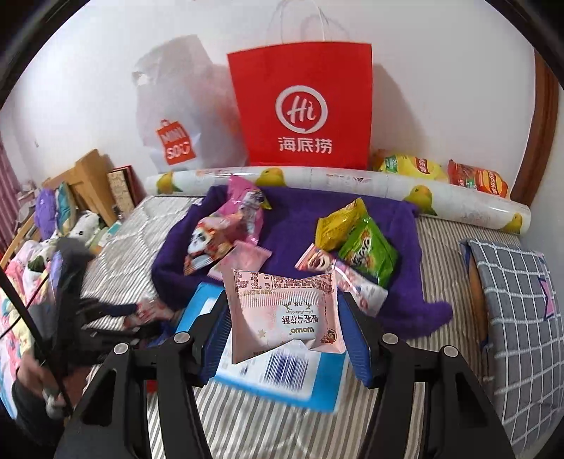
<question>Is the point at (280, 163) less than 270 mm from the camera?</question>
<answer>No.</answer>
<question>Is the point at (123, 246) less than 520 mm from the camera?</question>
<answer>Yes.</answer>
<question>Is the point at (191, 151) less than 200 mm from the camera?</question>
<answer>No.</answer>
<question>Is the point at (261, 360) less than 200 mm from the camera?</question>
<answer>Yes.</answer>
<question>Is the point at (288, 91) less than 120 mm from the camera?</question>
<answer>No.</answer>
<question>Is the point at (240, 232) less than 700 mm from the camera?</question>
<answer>Yes.</answer>
